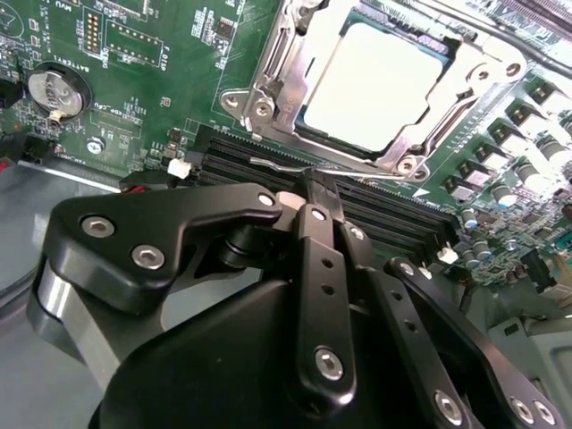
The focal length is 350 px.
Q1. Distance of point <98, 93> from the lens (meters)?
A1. Its depth is about 0.145m.

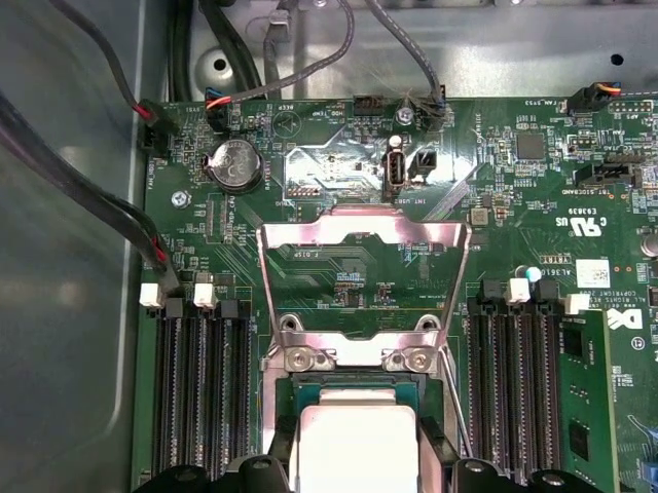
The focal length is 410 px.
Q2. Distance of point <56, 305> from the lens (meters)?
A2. Its depth is about 0.124m.

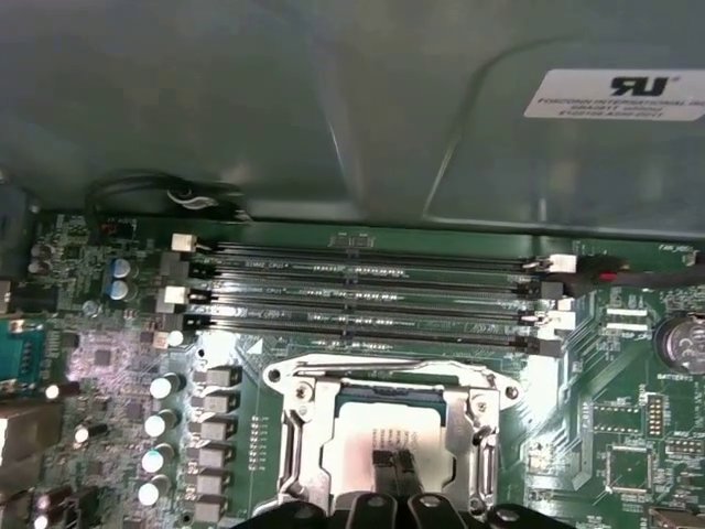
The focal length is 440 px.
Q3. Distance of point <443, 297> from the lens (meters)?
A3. Its depth is about 0.174m.

